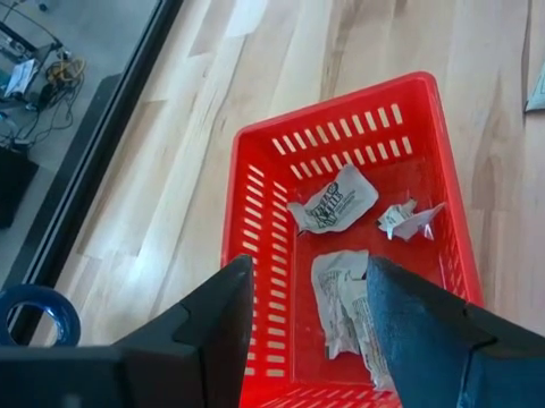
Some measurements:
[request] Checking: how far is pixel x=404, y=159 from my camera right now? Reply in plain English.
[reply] I'd say 21.4 cm.
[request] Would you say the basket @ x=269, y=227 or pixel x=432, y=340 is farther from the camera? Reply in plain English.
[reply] The more distant is the basket @ x=269, y=227.
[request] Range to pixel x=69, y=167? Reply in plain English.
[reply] It's 215.4 cm away.
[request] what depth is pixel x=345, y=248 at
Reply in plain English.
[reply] I'd estimate 21.4 cm.
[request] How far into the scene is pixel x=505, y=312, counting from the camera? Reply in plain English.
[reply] I'd estimate 16.6 cm.
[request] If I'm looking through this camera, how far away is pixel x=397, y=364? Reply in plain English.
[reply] 8.4 cm.
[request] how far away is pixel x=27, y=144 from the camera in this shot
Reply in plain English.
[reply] 256.0 cm from the camera.
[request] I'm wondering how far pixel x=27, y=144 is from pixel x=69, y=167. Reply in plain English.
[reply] That's roughly 68.7 cm.
